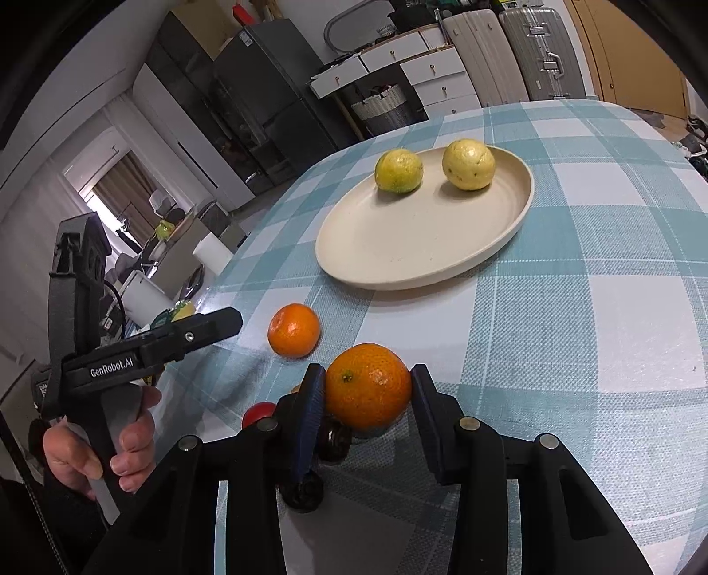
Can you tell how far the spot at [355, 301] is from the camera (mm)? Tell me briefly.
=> About 214 millimetres from the camera.
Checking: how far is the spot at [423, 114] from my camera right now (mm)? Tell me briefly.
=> Looks like 1557 millimetres.
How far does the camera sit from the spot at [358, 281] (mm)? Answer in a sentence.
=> I'd say 191 millimetres.
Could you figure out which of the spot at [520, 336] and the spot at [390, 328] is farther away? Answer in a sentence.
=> The spot at [390, 328] is farther.
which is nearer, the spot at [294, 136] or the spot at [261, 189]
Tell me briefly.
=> The spot at [294, 136], I think.
